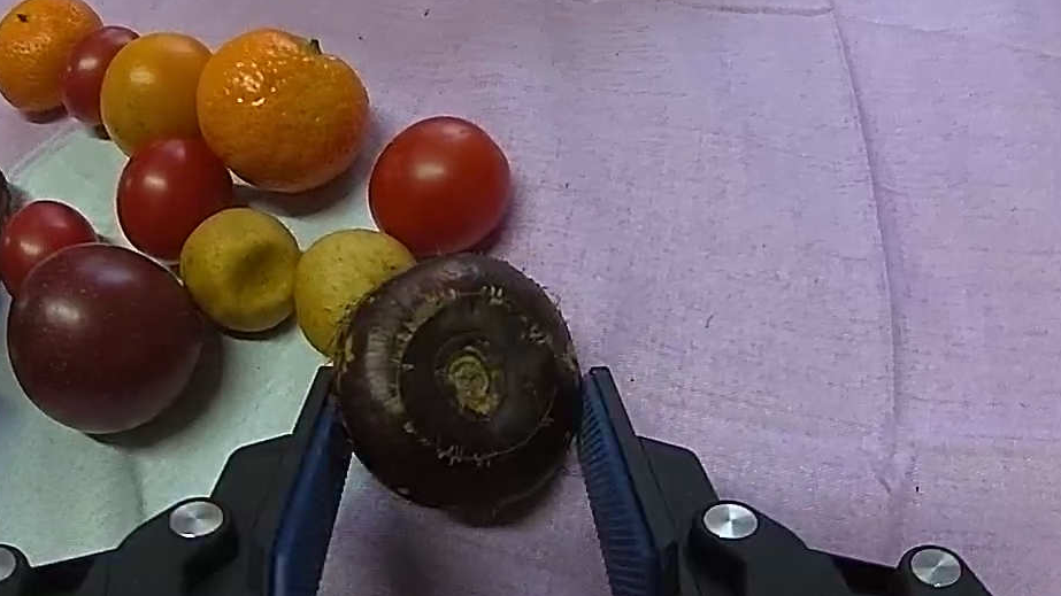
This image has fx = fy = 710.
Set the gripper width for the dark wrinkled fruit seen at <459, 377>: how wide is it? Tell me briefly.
About 3.9 cm.

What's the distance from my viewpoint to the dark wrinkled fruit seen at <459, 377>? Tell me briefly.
Depth: 10.8 cm.

